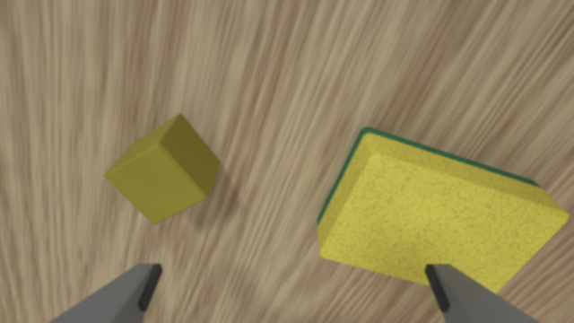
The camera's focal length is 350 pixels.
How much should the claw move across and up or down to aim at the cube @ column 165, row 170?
Left: 5.2 centimetres, up: 2.6 centimetres
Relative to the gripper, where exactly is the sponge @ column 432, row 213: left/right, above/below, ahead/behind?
Right: 6.1 centimetres, up: 0.4 centimetres, forward: 2.8 centimetres
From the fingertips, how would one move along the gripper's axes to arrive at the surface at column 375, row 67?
Right: 3.5 centimetres, up: 6.0 centimetres, forward: 5.7 centimetres
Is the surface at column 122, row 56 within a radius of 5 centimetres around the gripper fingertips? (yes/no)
No
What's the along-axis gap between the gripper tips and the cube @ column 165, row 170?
2.7 centimetres
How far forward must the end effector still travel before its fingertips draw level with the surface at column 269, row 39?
5.7 centimetres
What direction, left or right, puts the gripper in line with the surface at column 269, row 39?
Left
